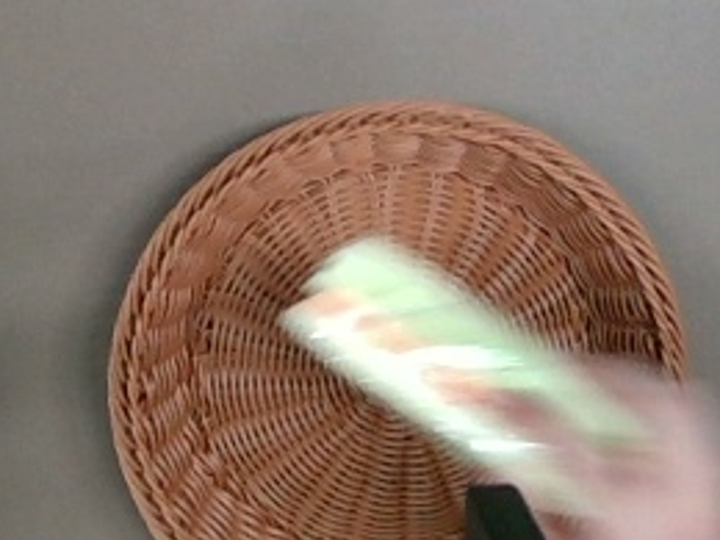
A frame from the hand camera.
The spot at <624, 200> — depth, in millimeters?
602 millimeters.

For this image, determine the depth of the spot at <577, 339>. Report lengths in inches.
23.7 inches.

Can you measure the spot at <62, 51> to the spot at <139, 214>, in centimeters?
9.7 centimeters.

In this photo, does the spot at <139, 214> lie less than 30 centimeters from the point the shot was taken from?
No.

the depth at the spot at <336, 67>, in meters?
0.567 meters.

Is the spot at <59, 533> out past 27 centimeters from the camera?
Yes.

